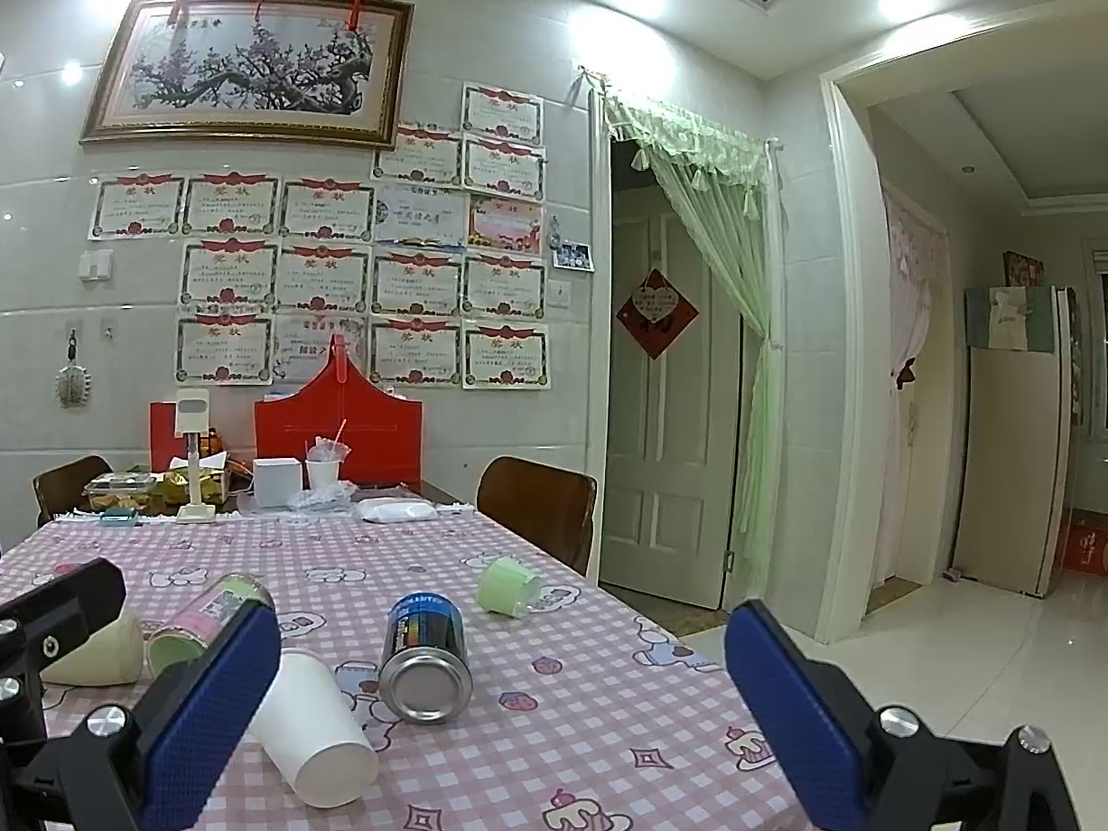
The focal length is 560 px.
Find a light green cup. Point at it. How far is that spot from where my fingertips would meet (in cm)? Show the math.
Where the fingertips would meet: at (503, 601), depth ≈ 12.9 cm
Light green cup: at (505, 588), depth ≈ 55.4 cm
Forward = object depth − fingertip depth = 55.4 − 12.9 = 42.5 cm
Right of the fingertips ≈ 0.6 cm
Down from the fingertips ≈ 10.6 cm
Distance = √(forward² + right² + down²) = √(42.5² + 0.6² + 10.6²) = 43.8 cm
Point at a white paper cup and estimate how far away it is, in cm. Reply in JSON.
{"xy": [304, 723], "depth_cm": 26.9}
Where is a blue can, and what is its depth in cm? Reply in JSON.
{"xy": [424, 682], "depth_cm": 35.4}
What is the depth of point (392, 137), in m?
1.439
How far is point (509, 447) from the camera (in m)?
1.701
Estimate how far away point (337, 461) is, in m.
1.123
